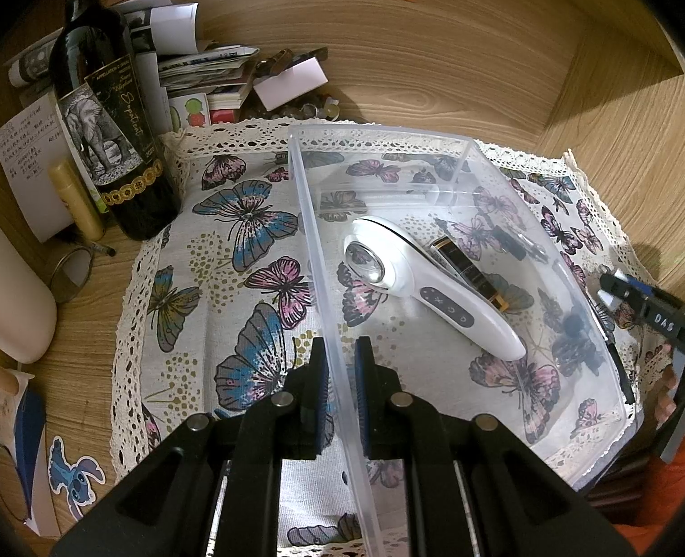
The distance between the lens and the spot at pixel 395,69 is 0.287 m.
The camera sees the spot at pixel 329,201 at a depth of 0.236 m.
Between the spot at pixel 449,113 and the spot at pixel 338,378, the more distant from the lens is the spot at pixel 449,113.
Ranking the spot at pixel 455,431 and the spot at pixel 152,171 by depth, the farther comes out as the spot at pixel 152,171.
